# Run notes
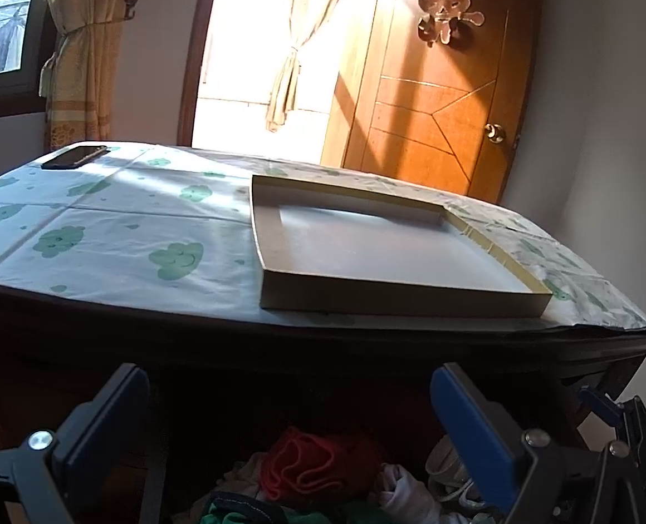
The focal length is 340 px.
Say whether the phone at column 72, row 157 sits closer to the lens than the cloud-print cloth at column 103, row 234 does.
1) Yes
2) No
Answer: 2) No
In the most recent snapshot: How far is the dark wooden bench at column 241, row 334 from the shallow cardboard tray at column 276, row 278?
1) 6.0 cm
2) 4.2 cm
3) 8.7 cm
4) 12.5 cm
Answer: 2) 4.2 cm
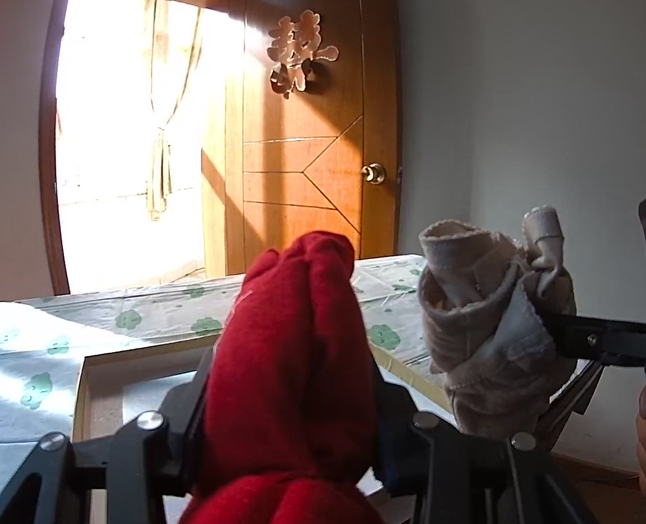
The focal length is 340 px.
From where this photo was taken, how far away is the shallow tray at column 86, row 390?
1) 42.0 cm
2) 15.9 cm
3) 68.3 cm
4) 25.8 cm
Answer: 4) 25.8 cm
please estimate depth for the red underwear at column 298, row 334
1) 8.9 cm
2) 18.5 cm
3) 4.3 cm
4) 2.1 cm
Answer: 1) 8.9 cm
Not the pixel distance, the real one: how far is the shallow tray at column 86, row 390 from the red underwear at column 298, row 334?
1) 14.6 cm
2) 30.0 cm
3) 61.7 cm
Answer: 2) 30.0 cm
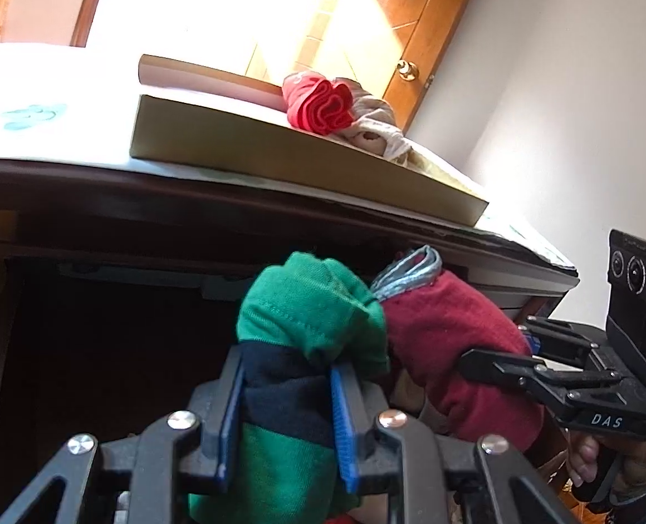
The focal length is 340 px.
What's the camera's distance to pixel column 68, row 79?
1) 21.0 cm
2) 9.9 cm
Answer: 1) 21.0 cm
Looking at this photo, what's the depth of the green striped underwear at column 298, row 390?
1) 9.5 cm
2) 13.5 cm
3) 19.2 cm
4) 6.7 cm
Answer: 1) 9.5 cm
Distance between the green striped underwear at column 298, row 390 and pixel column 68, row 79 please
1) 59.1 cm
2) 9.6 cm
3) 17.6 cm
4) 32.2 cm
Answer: 4) 32.2 cm
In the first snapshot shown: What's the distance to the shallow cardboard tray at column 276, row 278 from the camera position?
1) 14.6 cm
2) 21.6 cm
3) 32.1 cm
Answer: 2) 21.6 cm
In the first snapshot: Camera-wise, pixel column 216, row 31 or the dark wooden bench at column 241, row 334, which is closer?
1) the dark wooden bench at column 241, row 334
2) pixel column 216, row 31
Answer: 1) the dark wooden bench at column 241, row 334
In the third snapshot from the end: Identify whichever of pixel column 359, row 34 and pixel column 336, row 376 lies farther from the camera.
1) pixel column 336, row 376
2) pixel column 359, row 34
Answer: 2) pixel column 359, row 34
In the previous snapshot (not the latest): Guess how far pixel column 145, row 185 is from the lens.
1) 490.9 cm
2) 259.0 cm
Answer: 2) 259.0 cm
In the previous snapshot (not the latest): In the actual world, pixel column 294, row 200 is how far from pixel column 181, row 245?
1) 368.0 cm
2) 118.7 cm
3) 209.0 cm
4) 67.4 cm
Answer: 3) 209.0 cm
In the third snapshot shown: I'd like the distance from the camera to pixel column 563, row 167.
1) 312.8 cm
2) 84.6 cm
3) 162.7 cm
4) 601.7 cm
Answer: 2) 84.6 cm
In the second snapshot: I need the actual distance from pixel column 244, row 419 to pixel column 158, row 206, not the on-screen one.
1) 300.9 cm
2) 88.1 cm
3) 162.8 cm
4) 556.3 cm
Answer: 1) 300.9 cm
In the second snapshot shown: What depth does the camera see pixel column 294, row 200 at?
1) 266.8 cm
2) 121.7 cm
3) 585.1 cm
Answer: 2) 121.7 cm
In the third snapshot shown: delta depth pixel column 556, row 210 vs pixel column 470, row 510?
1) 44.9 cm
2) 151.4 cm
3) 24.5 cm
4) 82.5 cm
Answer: 4) 82.5 cm
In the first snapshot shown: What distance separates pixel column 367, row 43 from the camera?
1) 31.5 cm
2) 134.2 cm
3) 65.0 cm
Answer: 2) 134.2 cm
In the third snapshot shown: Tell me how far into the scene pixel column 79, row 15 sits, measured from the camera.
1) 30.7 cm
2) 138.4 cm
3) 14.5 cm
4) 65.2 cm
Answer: 4) 65.2 cm
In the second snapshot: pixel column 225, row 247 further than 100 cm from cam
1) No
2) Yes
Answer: 2) Yes
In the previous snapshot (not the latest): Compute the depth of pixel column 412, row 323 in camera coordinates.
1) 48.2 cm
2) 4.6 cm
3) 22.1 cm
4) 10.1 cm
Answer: 1) 48.2 cm
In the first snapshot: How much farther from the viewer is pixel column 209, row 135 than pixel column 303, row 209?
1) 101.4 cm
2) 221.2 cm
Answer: 2) 221.2 cm
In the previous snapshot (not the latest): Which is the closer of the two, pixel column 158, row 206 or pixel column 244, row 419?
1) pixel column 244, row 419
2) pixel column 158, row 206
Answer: 1) pixel column 244, row 419
